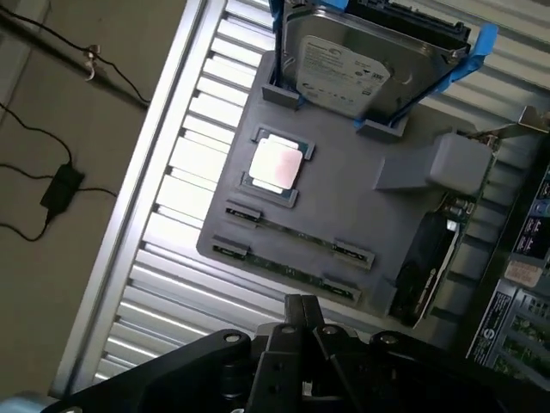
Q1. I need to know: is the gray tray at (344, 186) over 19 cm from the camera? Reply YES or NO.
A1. YES.

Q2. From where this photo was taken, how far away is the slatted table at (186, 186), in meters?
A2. Approx. 0.335 m.

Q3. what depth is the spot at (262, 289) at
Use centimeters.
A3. Approx. 33.6 cm.

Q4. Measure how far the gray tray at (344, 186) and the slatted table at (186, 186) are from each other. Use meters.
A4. Approx. 0.155 m.

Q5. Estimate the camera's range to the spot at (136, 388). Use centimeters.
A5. Approx. 7.7 cm.

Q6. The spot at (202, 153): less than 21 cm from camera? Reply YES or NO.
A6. NO.

